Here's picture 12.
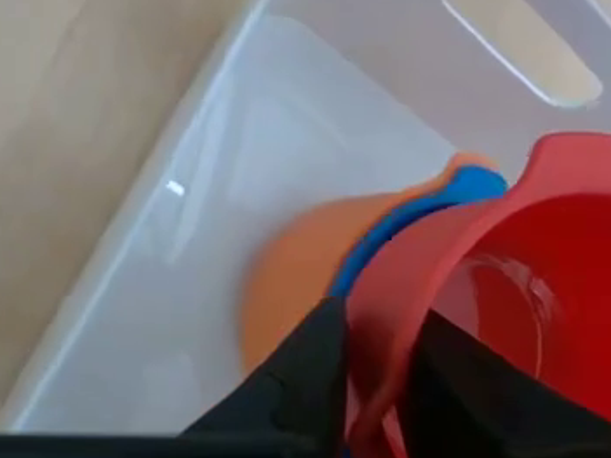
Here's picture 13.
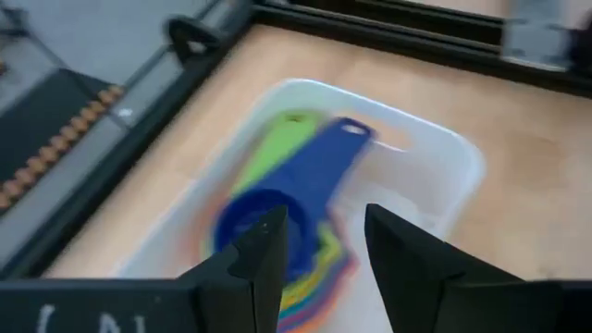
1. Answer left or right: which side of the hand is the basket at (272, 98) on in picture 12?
Left.
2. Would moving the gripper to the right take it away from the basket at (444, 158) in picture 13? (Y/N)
N.
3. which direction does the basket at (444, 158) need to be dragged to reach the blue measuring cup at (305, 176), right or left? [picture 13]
Left.
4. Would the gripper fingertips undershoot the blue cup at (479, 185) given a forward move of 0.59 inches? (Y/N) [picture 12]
Y.
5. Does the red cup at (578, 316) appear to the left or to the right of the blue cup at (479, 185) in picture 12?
Right.
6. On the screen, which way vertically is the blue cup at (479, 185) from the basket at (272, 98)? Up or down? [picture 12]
Down.
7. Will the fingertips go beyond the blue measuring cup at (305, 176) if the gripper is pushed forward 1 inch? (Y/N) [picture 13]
N.
